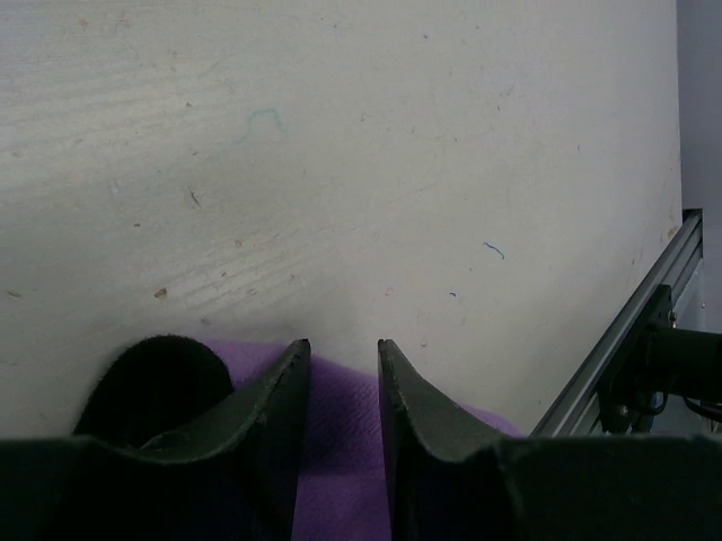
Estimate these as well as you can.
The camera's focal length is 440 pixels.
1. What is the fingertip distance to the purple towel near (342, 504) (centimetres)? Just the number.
6.4
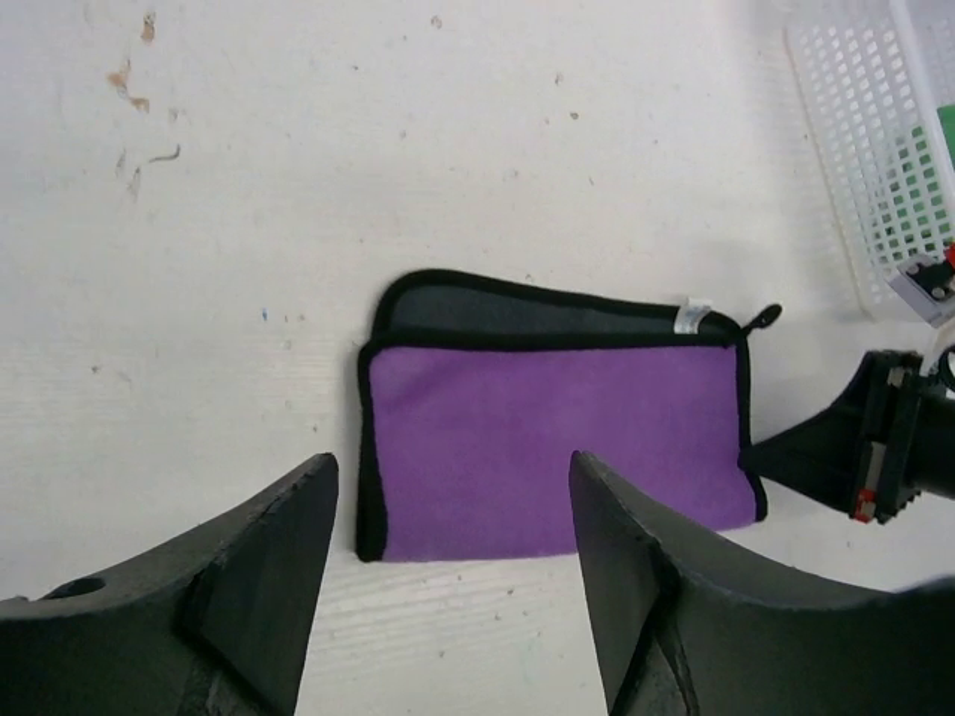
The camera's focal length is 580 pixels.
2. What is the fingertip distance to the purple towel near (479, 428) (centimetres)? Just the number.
18.7
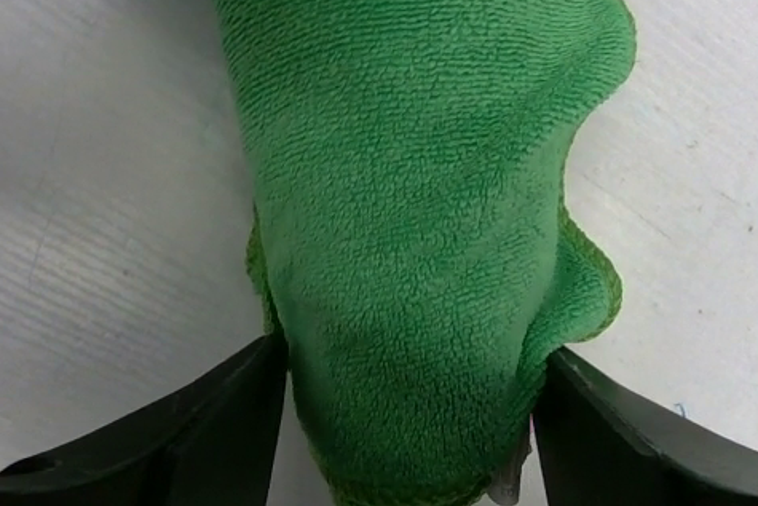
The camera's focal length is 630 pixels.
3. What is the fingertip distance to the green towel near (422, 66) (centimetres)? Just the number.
6.8
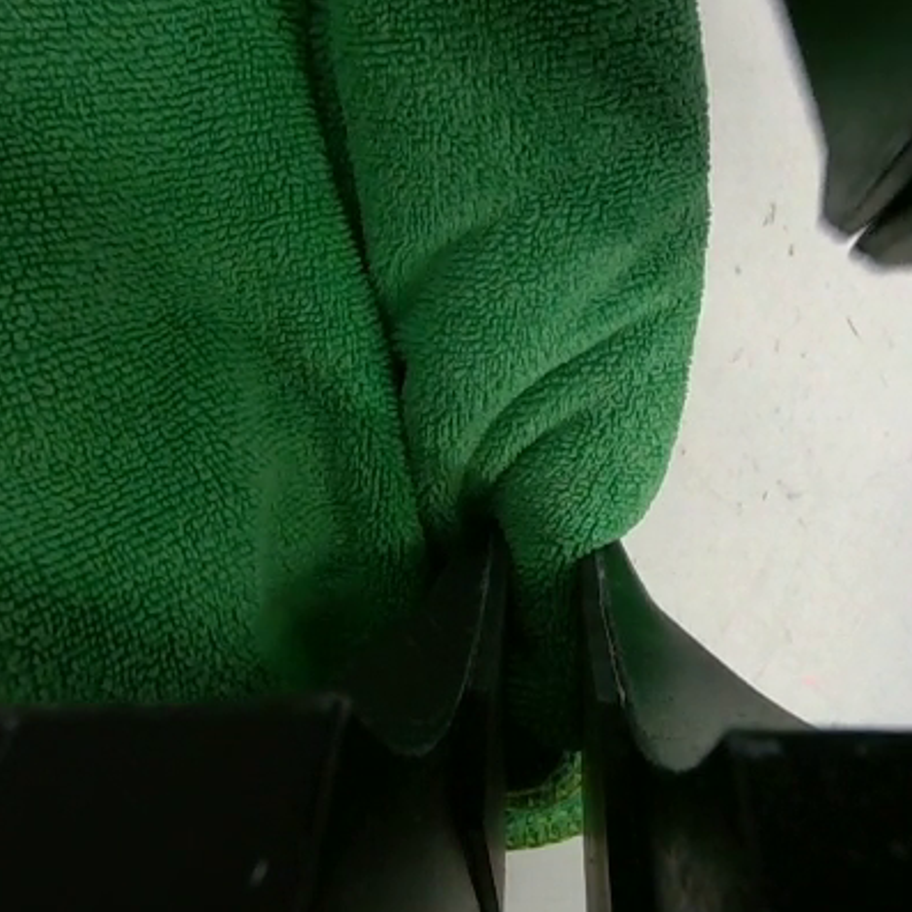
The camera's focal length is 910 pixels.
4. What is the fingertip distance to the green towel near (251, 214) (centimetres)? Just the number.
6.8
